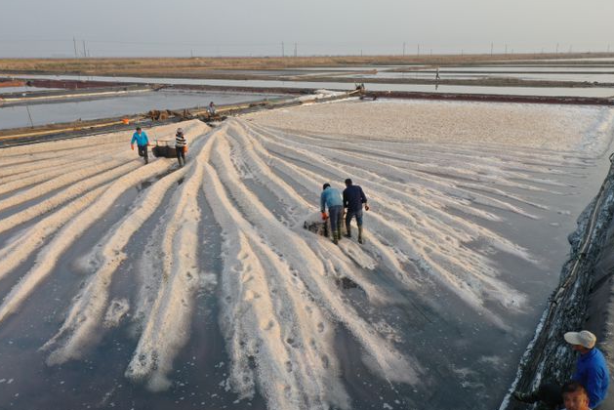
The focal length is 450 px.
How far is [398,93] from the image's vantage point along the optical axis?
4149 centimetres

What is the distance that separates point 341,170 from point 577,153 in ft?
35.4

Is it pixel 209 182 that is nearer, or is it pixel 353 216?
pixel 353 216

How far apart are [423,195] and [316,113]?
18904 millimetres

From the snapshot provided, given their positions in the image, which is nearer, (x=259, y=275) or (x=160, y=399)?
(x=160, y=399)

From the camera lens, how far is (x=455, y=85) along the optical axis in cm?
5142

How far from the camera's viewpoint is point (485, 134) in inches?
916

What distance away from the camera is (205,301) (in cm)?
810

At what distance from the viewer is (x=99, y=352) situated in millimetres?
6769

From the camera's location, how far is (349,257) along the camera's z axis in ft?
31.9

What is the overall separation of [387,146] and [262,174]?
7016mm

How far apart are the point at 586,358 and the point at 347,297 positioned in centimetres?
436

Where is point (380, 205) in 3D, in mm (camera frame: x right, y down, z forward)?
(2069, 14, 12771)

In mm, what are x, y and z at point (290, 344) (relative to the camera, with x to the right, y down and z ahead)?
(-250, 2096, 6798)

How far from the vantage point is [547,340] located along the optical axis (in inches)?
263

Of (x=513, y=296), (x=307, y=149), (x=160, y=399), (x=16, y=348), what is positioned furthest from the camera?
(x=307, y=149)

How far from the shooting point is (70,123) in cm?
2417

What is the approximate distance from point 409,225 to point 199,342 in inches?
250

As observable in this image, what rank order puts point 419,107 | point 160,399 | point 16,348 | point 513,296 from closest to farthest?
point 160,399 → point 16,348 → point 513,296 → point 419,107

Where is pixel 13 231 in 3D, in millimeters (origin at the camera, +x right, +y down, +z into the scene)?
(-7326, 670, 11315)

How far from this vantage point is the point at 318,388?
6.00 meters

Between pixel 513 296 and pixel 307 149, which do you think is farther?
pixel 307 149

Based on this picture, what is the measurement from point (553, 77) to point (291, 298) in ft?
204
